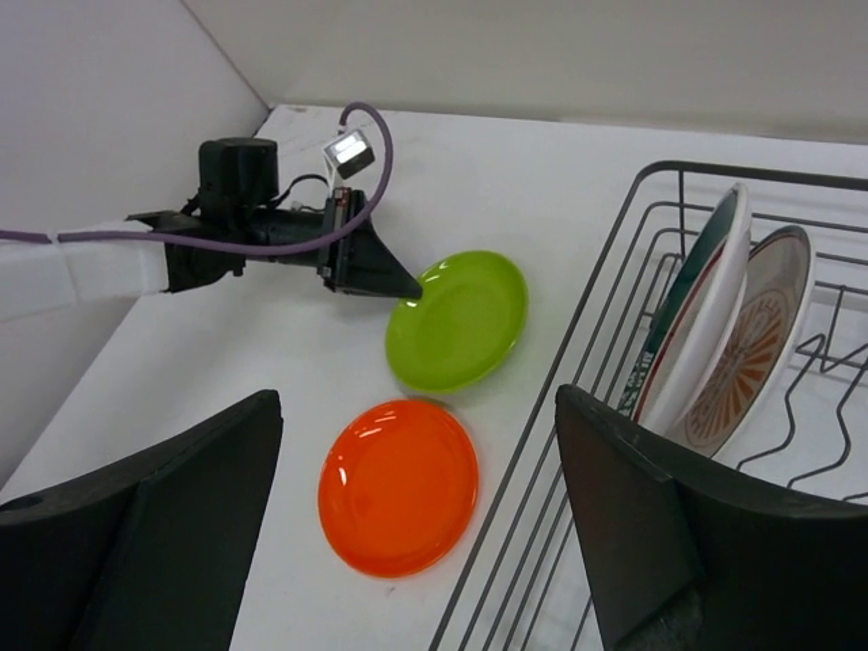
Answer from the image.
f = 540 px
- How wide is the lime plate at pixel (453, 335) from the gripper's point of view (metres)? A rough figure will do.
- about 0.16 m
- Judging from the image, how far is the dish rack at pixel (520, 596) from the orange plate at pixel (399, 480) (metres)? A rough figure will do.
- about 0.14 m
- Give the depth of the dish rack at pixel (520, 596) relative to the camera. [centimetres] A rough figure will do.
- about 40 cm
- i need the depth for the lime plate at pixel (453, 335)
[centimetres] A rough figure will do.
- about 52 cm
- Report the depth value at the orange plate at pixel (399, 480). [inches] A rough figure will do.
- about 19 in
